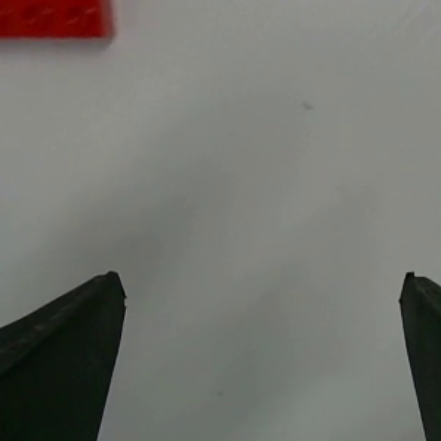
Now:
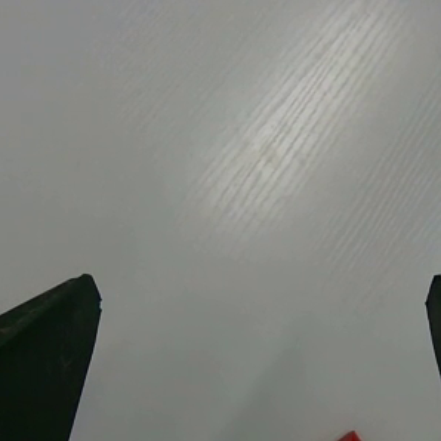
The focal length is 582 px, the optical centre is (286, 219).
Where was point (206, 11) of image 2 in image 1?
out of view
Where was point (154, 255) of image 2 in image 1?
out of view
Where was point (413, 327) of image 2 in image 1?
out of view
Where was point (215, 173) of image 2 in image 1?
out of view
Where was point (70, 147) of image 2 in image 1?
out of view
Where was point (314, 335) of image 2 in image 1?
out of view
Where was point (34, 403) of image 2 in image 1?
on the gripper
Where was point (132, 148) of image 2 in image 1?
out of view
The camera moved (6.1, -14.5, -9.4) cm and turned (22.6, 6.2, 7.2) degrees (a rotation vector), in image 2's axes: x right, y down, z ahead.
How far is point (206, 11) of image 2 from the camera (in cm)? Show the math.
Same point in image 1: out of view, so can't triangulate
Depth ≈ 36.1 cm
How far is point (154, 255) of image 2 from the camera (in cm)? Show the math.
Same point in image 1: out of view, so can't triangulate
Depth ≈ 34.7 cm
